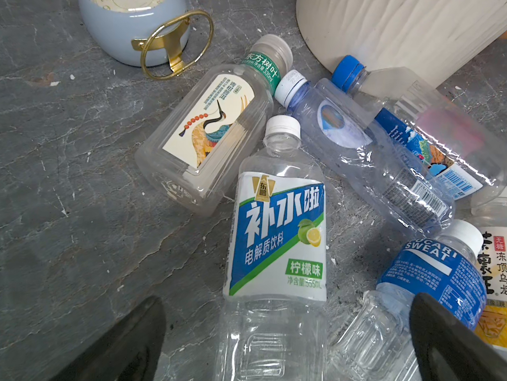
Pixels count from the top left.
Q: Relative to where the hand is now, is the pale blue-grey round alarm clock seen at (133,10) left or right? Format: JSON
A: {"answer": "left"}
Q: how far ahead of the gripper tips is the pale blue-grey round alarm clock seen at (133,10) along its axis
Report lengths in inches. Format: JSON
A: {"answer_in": 7.3}
